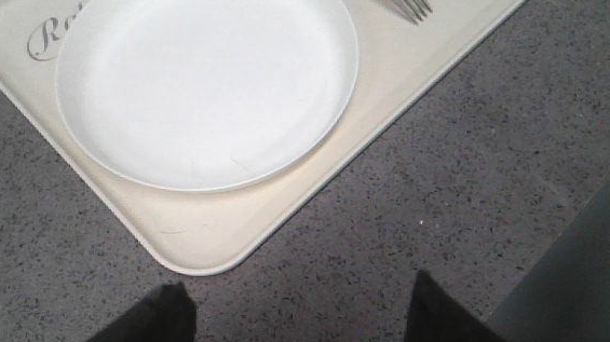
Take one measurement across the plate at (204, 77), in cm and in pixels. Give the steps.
True size ≈ 18.2 cm
Opposite edges: (55, 78), (355, 78)
Apparent size = 355 − 55 = 300 px
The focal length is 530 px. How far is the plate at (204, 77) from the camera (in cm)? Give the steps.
Depth = focal length × true size ÷ apparent size = 530 × 18.2 ÷ 300 = 32.2 cm
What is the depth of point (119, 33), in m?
0.354
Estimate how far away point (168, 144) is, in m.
0.318
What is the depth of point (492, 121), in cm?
31.7
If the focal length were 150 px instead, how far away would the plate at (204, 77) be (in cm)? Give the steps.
Depth = focal length × true size ÷ apparent size = 150 × 18.2 ÷ 300 = 9.1 cm
